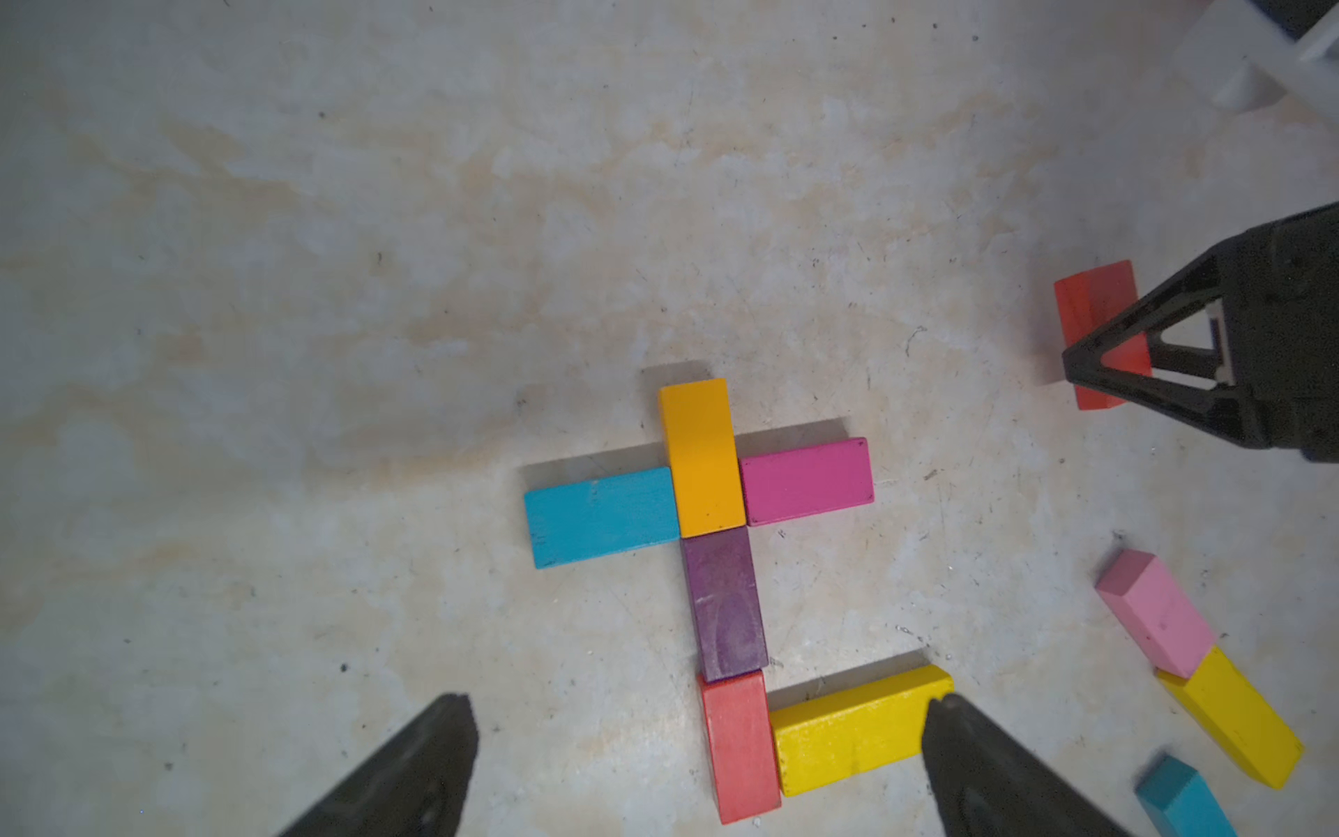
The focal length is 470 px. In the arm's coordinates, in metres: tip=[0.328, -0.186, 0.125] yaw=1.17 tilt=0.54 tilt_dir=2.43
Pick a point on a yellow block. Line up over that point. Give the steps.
Yellow block: pixel (853, 730)
Where the gripper would land: (636, 572)
Offset right in the picture ≈ 0.095 m
Offset up in the picture ≈ -0.066 m
Picture right, in the arm's axes = (cos(yaw), sin(yaw)) = (cos(1.17), sin(1.17)) = (0.390, 0.921)
Picture up, in the arm's axes = (-sin(yaw), cos(yaw)) = (-0.921, 0.390)
Move = offset right × picture right + offset up × picture up = 0.095 × (0.390, 0.921) + (-0.066) × (-0.921, 0.390) = (0.098, 0.062) m
Goal = tip + move = (0.328, -0.186) + (0.098, 0.062) = (0.426, -0.124) m
Distance to move = √(0.098² + 0.062²) = 0.116 m
Lined up before the move (within 0.02 m)? 0.116 ≥ 0.02, so no
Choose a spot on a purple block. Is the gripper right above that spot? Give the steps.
Purple block: pixel (718, 556)
Where the gripper would land: (636, 572)
Offset right in the picture ≈ 0.033 m
Offset up in the picture ≈ 0.009 m
Picture right, in the arm's axes = (cos(yaw), sin(yaw)) = (cos(1.17), sin(1.17)) = (0.390, 0.921)
Picture up, in the arm's axes = (-sin(yaw), cos(yaw)) = (-0.921, 0.390)
Move = offset right × picture right + offset up × picture up = 0.033 × (0.390, 0.921) + 0.009 × (-0.921, 0.390) = (0.005, 0.034) m
Goal = tip + move = (0.328, -0.186) + (0.005, 0.034) = (0.333, -0.152) m
Distance to move = √(0.005² + 0.034²) = 0.034 m
Lined up (within 0.02 m)? 0.034 ≥ 0.02, so no
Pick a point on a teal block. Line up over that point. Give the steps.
Teal block: pixel (611, 515)
Where the gripper would land: (636, 572)
Offset right in the picture ≈ -0.011 m
Offset up in the picture ≈ 0.026 m
Picture right, in the arm's axes = (cos(yaw), sin(yaw)) = (cos(1.17), sin(1.17)) = (0.390, 0.921)
Picture up, in the arm's axes = (-sin(yaw), cos(yaw)) = (-0.921, 0.390)
Move = offset right × picture right + offset up × picture up = -0.011 × (0.390, 0.921) + 0.026 × (-0.921, 0.390) = (-0.028, 0.000) m
Goal = tip + move = (0.328, -0.186) + (-0.028, 0.000) = (0.300, -0.186) m
Distance to move = √((-0.028)² + 0.000²) = 0.028 m
Lined up before the move (within 0.02 m)? 0.028 ≥ 0.02, so no
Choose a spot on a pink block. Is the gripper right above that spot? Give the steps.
Pink block: pixel (1141, 591)
Where the gripper would land: (636, 572)
Offset right in the picture ≈ 0.253 m
Offset up in the picture ≈ -0.015 m
Picture right, in the arm's axes = (cos(yaw), sin(yaw)) = (cos(1.17), sin(1.17)) = (0.390, 0.921)
Picture up, in the arm's axes = (-sin(yaw), cos(yaw)) = (-0.921, 0.390)
Move = offset right × picture right + offset up × picture up = 0.253 × (0.390, 0.921) + (-0.015) × (-0.921, 0.390) = (0.112, 0.227) m
Goal = tip + move = (0.328, -0.186) + (0.112, 0.227) = (0.440, 0.041) m
Distance to move = √(0.112² + 0.227²) = 0.253 m
Lined up (within 0.02 m)? 0.253 ≥ 0.02, so no
